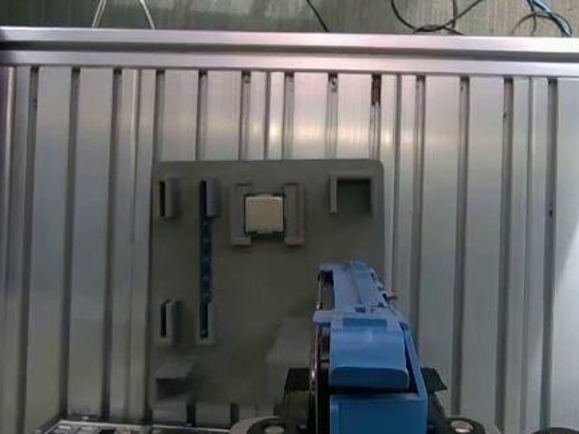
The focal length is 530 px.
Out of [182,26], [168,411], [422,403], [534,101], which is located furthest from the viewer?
[182,26]

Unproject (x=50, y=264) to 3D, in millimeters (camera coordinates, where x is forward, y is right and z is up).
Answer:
(509, -221, -43)

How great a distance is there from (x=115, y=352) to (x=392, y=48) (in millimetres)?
376

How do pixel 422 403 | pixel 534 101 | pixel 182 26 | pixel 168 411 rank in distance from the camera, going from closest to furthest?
pixel 422 403 < pixel 534 101 < pixel 168 411 < pixel 182 26

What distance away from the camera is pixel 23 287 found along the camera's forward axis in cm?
51.4

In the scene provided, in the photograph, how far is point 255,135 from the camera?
489 mm

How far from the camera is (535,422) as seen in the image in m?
0.473

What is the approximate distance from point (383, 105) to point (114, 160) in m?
0.255

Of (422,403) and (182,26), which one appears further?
(182,26)

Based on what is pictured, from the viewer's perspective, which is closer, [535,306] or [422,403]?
[422,403]

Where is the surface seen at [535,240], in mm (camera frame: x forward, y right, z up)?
(469, 223, -21)

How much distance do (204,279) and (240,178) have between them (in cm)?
9.3

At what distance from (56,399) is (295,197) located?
29.1 centimetres

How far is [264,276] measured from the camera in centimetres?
48.1

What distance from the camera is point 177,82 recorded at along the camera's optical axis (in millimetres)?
494

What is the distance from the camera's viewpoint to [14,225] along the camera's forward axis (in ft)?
1.678

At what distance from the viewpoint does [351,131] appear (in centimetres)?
48.1

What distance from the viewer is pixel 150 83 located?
19.52 inches

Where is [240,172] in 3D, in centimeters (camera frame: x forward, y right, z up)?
(48.0, -4.3, 4.1)

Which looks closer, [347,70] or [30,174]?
[347,70]

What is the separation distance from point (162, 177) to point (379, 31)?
3.292ft

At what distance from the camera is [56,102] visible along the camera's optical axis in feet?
1.657

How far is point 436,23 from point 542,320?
3.342 ft
